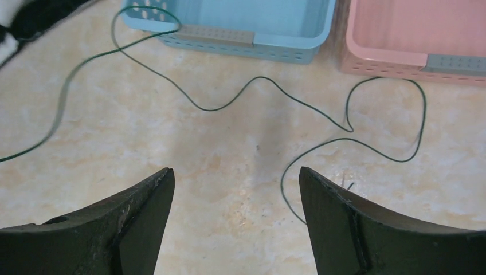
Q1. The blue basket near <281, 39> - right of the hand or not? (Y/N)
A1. Y

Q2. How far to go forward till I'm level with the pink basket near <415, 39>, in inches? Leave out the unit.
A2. 7.2

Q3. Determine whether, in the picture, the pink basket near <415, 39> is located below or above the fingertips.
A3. above

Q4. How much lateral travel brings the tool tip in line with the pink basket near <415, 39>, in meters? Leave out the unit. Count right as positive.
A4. 0.200

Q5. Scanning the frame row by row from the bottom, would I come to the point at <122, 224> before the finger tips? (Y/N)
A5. Y

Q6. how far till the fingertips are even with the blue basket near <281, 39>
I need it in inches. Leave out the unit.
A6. 5.2

